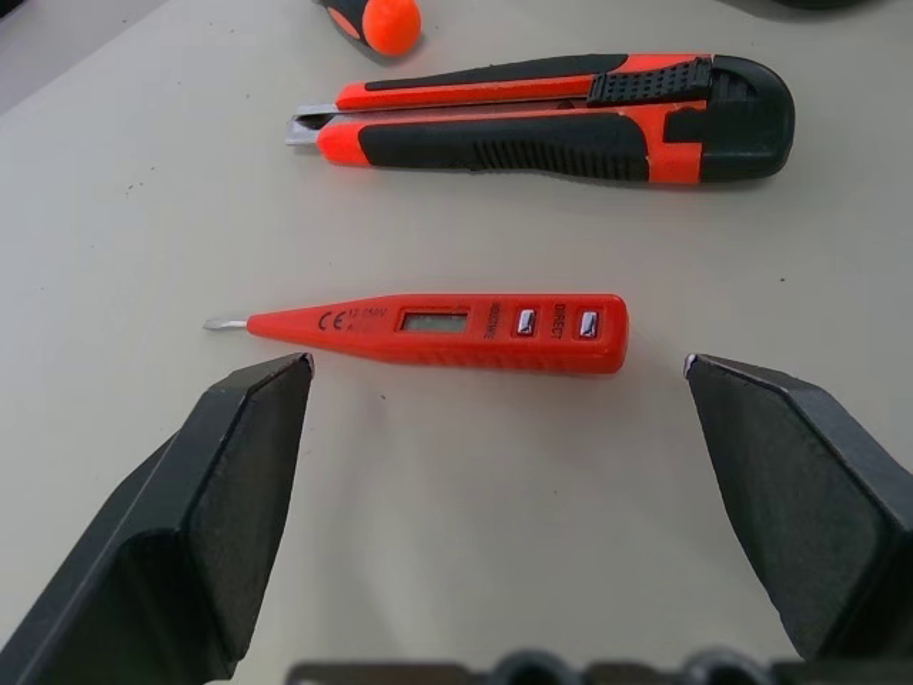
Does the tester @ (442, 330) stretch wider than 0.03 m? nope
